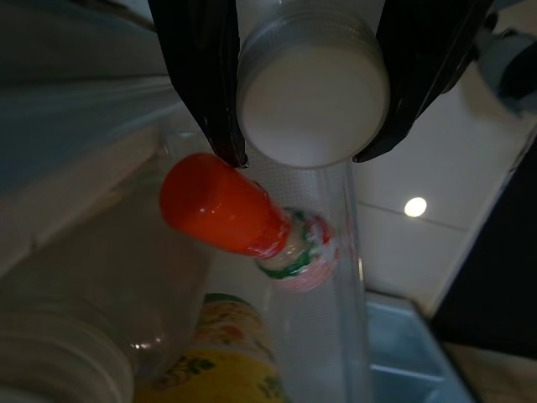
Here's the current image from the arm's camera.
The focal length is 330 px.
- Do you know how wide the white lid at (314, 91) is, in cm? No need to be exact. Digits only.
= 3
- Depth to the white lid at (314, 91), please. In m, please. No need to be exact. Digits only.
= 0.07
